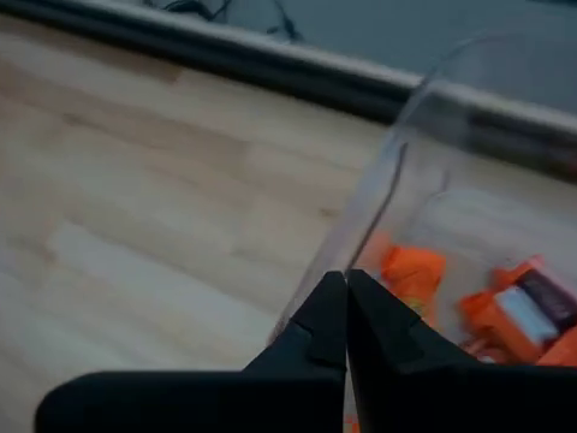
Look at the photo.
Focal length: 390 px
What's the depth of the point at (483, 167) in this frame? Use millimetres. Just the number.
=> 221
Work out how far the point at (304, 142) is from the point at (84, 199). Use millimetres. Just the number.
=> 157
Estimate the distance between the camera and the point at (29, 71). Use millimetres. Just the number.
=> 323
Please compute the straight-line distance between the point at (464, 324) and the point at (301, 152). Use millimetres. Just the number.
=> 136
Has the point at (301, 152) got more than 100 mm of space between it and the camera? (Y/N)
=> Y
